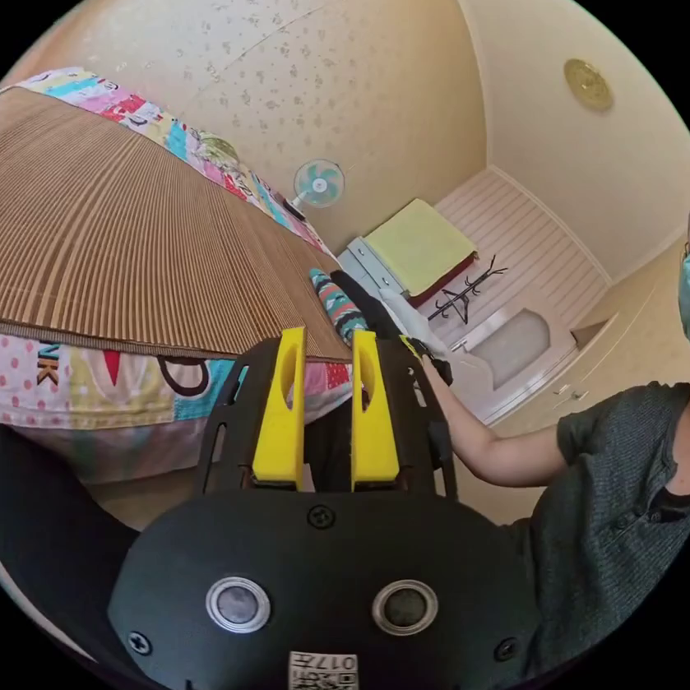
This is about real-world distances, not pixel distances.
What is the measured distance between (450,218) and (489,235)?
57.0 centimetres

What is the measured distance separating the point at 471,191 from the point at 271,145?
2.703 metres

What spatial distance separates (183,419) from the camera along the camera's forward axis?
24.6 centimetres

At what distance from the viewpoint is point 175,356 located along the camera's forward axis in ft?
0.803

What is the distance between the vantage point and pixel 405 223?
2.498m

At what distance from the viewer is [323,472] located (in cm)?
49.8

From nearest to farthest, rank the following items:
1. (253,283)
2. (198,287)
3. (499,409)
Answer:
1. (198,287)
2. (253,283)
3. (499,409)

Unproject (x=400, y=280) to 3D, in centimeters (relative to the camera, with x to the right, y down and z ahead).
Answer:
(58.3, -67.7, 234.1)

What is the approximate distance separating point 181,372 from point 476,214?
11.266 ft

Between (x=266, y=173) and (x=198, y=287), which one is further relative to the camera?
(x=266, y=173)

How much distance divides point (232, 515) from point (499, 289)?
2932 millimetres

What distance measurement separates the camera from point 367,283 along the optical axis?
243.9cm

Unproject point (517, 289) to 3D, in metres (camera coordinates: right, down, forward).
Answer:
(1.985, -0.617, 2.185)

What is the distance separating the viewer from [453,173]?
2354mm

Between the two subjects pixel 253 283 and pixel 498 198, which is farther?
pixel 498 198

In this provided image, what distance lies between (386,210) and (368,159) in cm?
75.4

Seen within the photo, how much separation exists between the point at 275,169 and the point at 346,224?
1.072m

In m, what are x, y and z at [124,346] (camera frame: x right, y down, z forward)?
(-0.244, 0.004, 0.185)

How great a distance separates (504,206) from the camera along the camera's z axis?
2.317 meters

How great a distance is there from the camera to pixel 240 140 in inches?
44.32

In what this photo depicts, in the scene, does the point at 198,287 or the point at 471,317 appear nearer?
the point at 198,287

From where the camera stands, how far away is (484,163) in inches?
93.48

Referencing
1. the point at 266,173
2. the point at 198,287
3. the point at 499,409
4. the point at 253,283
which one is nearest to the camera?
the point at 198,287
